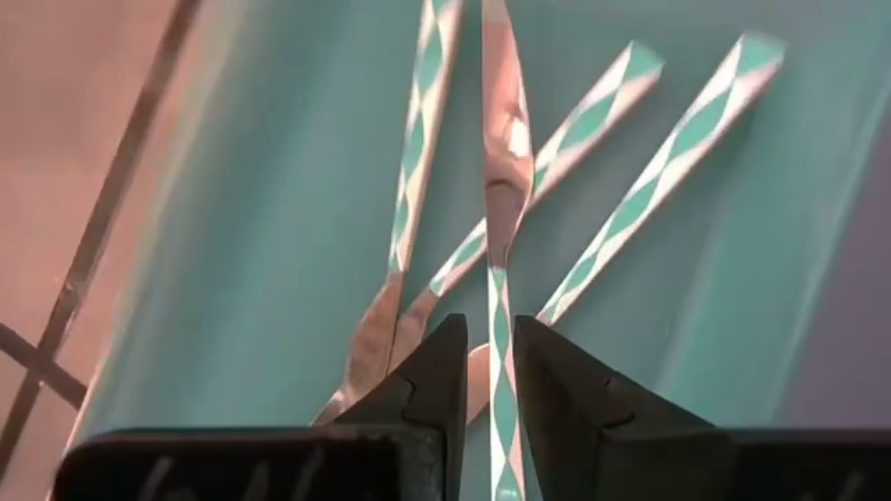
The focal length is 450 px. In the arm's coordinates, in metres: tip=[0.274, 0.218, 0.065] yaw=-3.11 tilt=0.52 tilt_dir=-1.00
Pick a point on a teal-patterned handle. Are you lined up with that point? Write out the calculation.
Teal-patterned handle: pixel (629, 78)
Spot straight below the gripper: (525, 319)
Offset right in the picture ≈ 0.041 m
Offset up in the picture ≈ 0.087 m
Picture right, in the arm's axes = (cos(yaw), sin(yaw)) = (cos(-3.11), sin(-3.11)) = (-1.000, -0.032)
Picture up, in the arm's axes = (-sin(yaw), cos(yaw)) = (0.032, -1.000)
Move = offset right * picture right + offset up * picture up = 0.041 * (-1.000, -0.032) + 0.087 * (0.032, -1.000) = (-0.038, -0.088) m
New position = tip + move = (0.274, 0.218) + (-0.038, -0.088) = (0.236, 0.130) m
Distance to move = sqrt((-0.038)^2 + (-0.088)^2) = 0.096 m
Lined up (within 0.02 m)? 0.096 >= 0.02, so no
